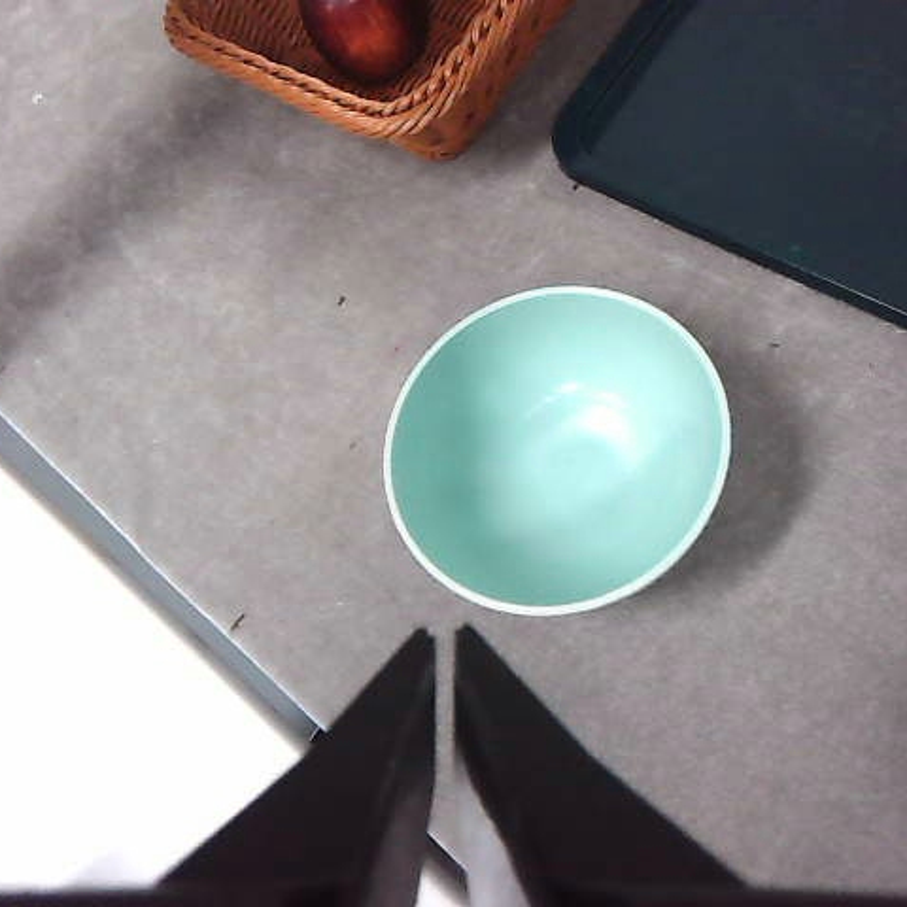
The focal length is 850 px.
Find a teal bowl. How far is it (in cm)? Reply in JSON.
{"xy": [558, 448], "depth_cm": 34.4}
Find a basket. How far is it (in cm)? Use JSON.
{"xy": [431, 112], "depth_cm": 35.5}
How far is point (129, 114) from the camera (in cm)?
51.7
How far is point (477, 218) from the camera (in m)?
0.40
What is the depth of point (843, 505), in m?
0.30
